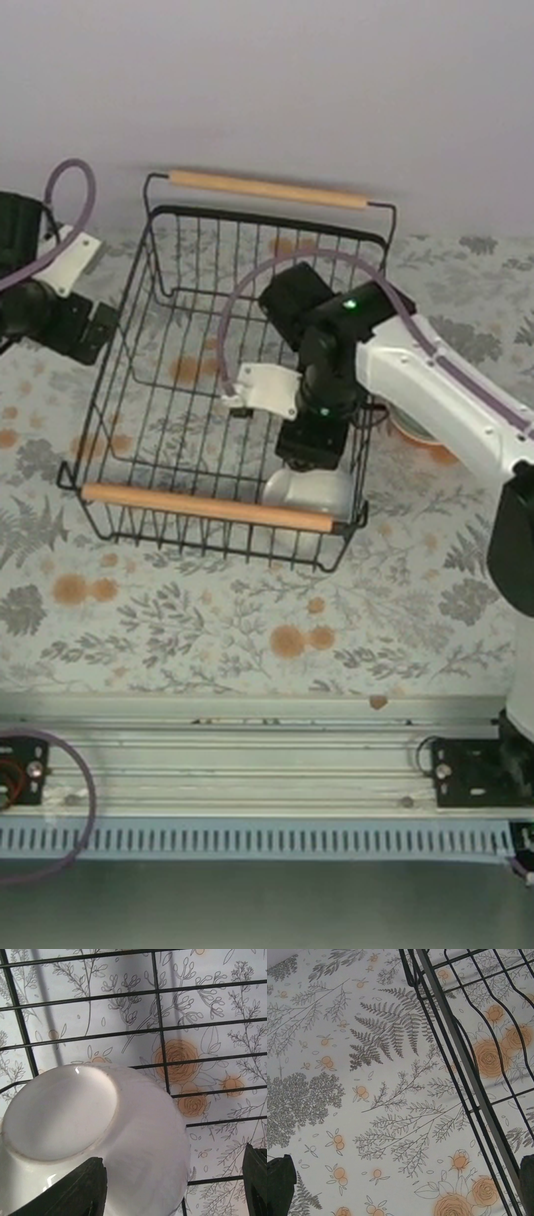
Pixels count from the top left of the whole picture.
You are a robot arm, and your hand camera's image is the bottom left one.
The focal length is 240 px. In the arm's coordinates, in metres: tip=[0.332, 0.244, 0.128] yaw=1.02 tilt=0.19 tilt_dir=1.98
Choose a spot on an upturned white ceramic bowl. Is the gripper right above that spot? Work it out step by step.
Upturned white ceramic bowl: pixel (71, 1127)
Where the gripper would land: (168, 1137)
Error right in the image ~ -0.042 m
Error up in the image ~ 0.014 m
Image right, in the arm's axes = (cos(yaw), sin(yaw)) = (cos(1.02), sin(1.02)) = (0.523, 0.852)
Image up, in the arm's axes = (-sin(yaw), cos(yaw)) = (-0.852, 0.523)
Move = error right * image right + error up * image up = -0.042 * (0.523, 0.852) + 0.014 * (-0.852, 0.523) = (-0.034, -0.028) m
Goal = tip + move = (0.332, 0.244) + (-0.034, -0.028) = (0.298, 0.216) m
Distance to move = sqrt((-0.034)**2 + (-0.028)**2) = 0.044 m
Lined up (within 0.02 m)? 0.044 >= 0.02, so no
